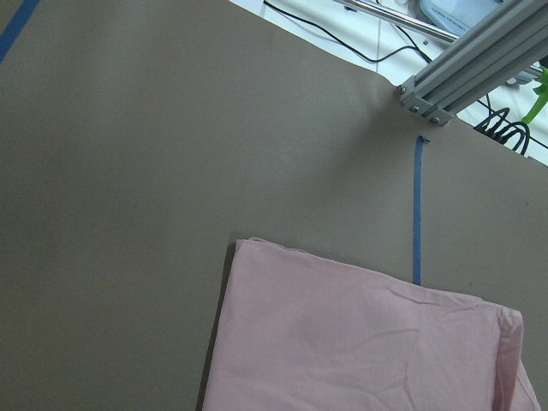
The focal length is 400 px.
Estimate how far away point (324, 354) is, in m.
0.32
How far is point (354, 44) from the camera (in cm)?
64.4
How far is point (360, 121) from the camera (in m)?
0.43
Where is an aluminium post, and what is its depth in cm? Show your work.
Location: (462, 60)
Edges: (462, 36), (499, 85)
Apparent size = √((499 − 462)² + (85 − 36)²) = 61 px
Actual size ≈ 6.5 cm
Distance = focal length × actual size / apparent size = 400 × 6.5 / 61 = 42.6 cm
